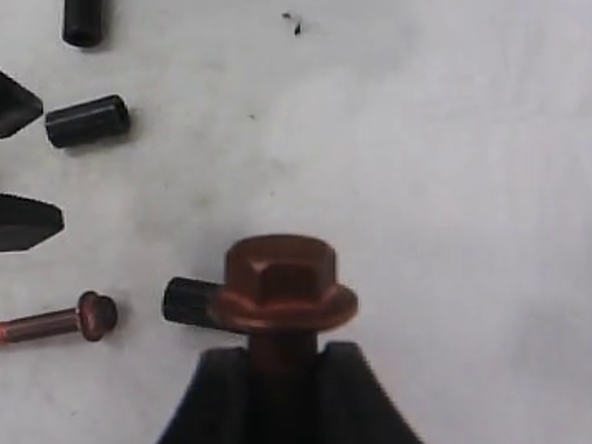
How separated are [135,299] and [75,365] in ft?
0.12

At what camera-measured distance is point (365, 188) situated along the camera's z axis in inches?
13.16

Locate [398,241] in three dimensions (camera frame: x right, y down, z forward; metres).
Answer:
(0.041, 0.007, 0.325)

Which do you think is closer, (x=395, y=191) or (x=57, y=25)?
(x=395, y=191)

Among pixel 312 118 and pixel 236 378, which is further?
pixel 312 118

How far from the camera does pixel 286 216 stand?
13.32 inches

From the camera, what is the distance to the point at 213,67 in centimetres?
36.8

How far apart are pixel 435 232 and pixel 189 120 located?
4.78 inches

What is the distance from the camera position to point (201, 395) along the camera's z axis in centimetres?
10.1

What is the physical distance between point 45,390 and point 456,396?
0.544ft

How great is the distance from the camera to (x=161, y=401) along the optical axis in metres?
0.33

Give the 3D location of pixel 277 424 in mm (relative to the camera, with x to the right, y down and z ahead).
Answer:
(-2, 26, 105)

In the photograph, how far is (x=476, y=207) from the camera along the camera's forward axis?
322 millimetres

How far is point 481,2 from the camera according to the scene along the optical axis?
0.35 metres

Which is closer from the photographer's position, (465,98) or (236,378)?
(236,378)

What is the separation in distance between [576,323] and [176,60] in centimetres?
20.6

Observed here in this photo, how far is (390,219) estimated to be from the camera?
32.8 centimetres

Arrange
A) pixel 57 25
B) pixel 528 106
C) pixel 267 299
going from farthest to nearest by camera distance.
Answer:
pixel 57 25 → pixel 528 106 → pixel 267 299

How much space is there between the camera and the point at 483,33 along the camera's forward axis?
1.129ft

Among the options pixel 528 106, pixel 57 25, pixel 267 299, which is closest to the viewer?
pixel 267 299

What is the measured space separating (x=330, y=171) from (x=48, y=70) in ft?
0.50

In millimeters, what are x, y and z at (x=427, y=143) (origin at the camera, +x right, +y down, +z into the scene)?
(54, -33, 335)

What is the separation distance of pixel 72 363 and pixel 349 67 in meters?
0.17
